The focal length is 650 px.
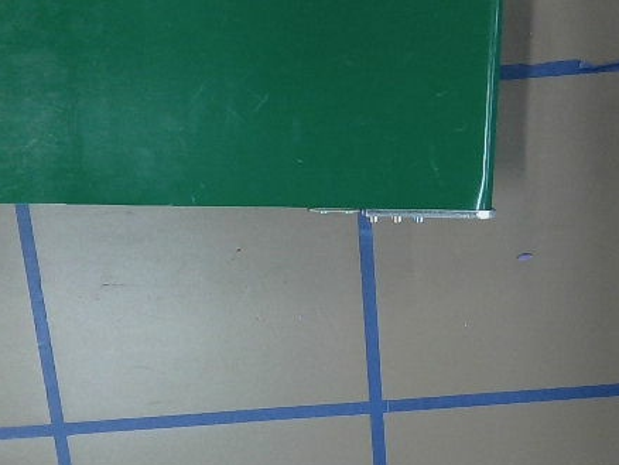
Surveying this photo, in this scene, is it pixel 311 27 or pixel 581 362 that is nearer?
pixel 311 27

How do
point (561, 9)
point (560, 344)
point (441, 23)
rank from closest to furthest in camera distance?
point (441, 23) < point (561, 9) < point (560, 344)

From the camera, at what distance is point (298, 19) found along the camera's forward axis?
38.4cm

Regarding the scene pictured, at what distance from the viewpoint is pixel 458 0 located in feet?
1.233

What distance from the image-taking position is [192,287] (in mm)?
487

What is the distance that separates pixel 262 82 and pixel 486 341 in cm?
25.3

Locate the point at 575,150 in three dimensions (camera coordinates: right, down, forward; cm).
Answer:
(18.9, -5.8, 45.5)

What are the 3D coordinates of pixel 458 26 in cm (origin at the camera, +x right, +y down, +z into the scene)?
(8.7, -12.0, 37.8)

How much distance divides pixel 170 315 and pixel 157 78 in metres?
0.182

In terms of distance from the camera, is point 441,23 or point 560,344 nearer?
point 441,23

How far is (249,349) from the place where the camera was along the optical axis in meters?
0.495

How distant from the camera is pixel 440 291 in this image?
18.88 inches

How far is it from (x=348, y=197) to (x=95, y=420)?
0.276 meters

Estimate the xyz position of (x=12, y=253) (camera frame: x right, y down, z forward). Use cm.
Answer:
(-21.6, 1.6, 48.7)

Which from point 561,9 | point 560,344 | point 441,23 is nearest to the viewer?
point 441,23

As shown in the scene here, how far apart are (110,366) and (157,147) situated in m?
0.192

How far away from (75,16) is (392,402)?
0.343 meters

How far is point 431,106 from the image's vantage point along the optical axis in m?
0.387

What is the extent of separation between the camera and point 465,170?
0.391m

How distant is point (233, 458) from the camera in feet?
1.683

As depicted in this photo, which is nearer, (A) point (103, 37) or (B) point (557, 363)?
(A) point (103, 37)

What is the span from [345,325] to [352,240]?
0.065 m

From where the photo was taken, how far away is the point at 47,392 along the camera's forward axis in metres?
0.508
